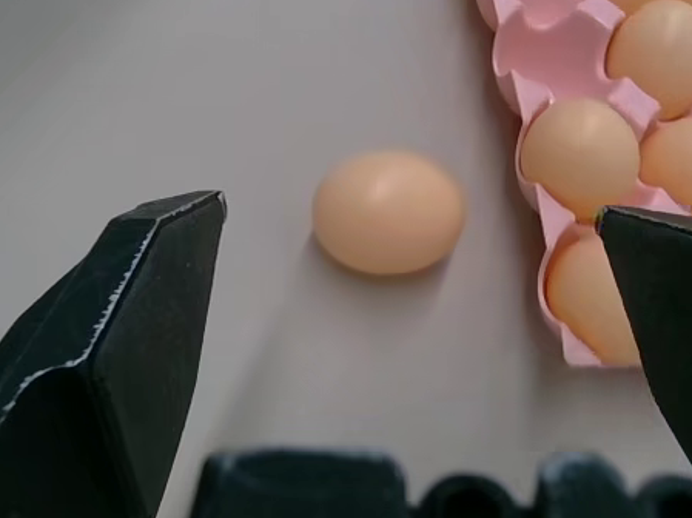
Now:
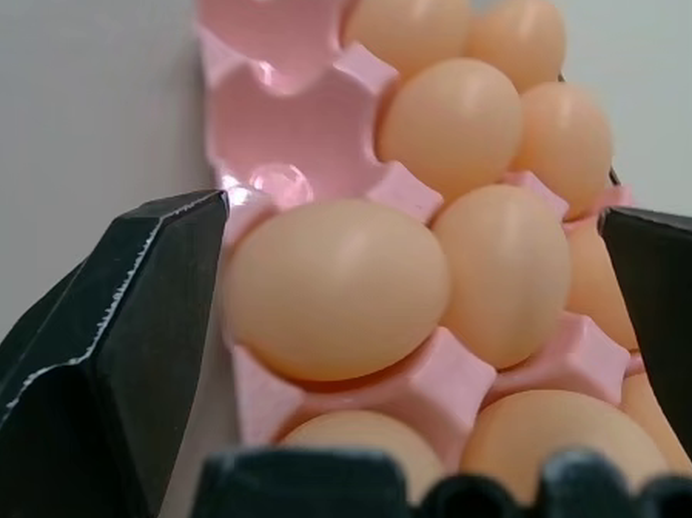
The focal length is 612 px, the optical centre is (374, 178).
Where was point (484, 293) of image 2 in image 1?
[654, 58]
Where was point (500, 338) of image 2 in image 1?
[663, 87]
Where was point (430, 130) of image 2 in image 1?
out of view
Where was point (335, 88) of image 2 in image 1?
out of view
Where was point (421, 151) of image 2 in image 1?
out of view
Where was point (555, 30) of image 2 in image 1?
out of view
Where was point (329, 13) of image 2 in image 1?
out of view
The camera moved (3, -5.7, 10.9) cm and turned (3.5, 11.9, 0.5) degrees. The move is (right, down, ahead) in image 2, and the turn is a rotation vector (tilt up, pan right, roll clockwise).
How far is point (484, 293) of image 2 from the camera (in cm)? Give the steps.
In image 1: (654, 58)
Lens distortion: small
Corrected for the turn = (654, 58) rotated by (-3.5, -11.9, -0.5) degrees = (509, 102)
Shift in y = 102 - 293 = -191 px
Pixels from centre = 102 - 178 = -76 px
Depth = (focal length · move down - pixels from centre · move ahead) / shift = (612 · (-5.7) - (-76) · 10.9) / (-191) = (-3488.4 - (-828.4)) / (-191) = -2660 / (-191) = 13.9 cm
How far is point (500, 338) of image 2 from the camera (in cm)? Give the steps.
In image 1: (663, 87)
Lens distortion: small
Corrected for the turn = (663, 87) rotated by (-3.5, -11.9, -0.5) degrees = (518, 128)
Shift in y = 128 - 338 = -210 px
Pixels from centre = 128 - 178 = -50 px
Depth = (focal length · move down - pixels from centre · move ahead) / shift = (612 · (-5.7) - (-50) · 10.9) / (-210) = (-3488.4 - (-545)) / (-210) = -2943.4 / (-210) = 14.0 cm
